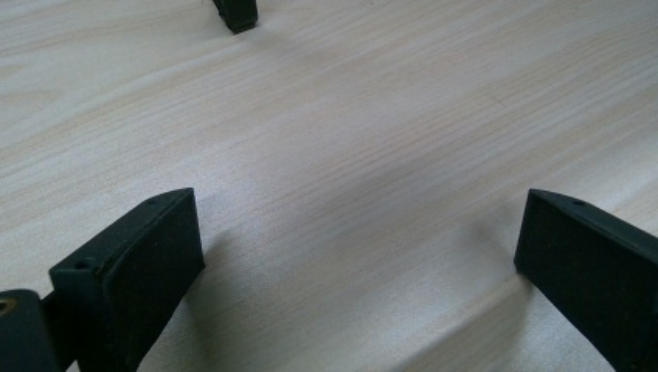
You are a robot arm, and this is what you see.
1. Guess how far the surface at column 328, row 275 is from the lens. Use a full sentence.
The estimated depth of the surface at column 328, row 275 from the camera is 99 mm.
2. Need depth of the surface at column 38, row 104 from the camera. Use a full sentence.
The depth of the surface at column 38, row 104 is 125 mm.
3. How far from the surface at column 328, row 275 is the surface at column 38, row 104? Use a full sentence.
Taking depth into account, the surface at column 38, row 104 and the surface at column 328, row 275 are 126 mm apart.
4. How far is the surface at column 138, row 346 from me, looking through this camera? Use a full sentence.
The distance between the camera and the surface at column 138, row 346 comes out to 64 mm.
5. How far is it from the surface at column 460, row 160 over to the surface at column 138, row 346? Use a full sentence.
Going straight from the surface at column 460, row 160 to the surface at column 138, row 346 covers 105 mm.
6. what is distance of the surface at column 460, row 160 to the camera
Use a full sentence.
In this image, the depth of the surface at column 460, row 160 is roughly 116 mm.
